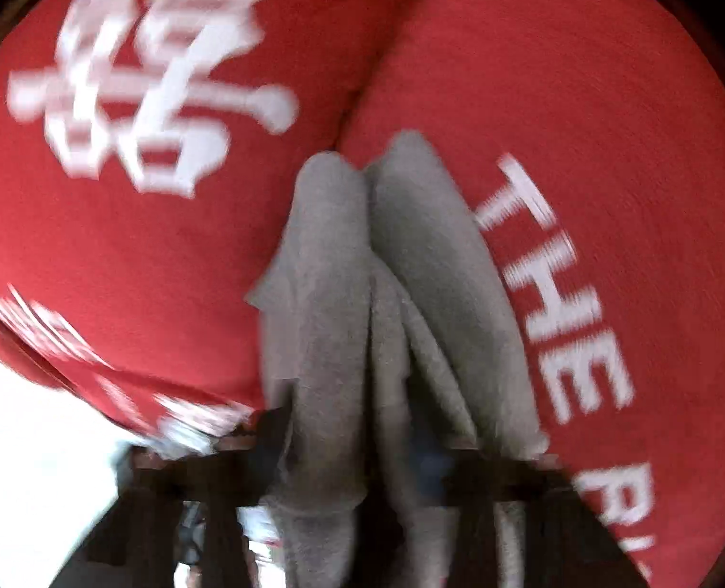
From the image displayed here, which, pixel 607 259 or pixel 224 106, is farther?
pixel 224 106

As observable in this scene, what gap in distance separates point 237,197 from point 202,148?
0.202 ft

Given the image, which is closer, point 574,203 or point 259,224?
point 574,203

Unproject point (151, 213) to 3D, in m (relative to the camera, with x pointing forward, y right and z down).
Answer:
(0.210, -0.188, -0.075)

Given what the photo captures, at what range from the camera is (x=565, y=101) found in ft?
0.323

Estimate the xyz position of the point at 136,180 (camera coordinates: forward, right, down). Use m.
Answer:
(0.178, -0.184, -0.096)

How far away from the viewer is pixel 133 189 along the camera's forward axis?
0.184 meters

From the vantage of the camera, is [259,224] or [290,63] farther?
[259,224]

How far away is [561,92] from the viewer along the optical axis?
99mm

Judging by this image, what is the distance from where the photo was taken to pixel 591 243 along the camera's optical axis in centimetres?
10.3

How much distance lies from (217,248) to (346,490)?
26.4 cm

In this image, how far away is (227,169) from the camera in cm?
21.0

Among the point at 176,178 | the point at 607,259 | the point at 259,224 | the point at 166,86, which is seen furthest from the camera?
the point at 259,224

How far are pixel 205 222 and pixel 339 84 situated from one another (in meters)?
0.170

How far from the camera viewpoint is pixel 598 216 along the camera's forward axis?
3.88 inches

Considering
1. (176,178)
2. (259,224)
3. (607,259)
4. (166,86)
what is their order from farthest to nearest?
(259,224), (176,178), (166,86), (607,259)

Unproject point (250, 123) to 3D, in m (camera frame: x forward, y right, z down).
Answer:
(0.186, -0.083, -0.129)

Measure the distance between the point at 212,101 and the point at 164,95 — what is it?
39 mm

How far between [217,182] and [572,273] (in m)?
0.255

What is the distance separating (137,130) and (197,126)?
0.051m

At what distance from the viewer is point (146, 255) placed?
0.801 feet

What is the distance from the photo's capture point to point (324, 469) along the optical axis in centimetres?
8.9

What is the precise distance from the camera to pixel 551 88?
10.2cm
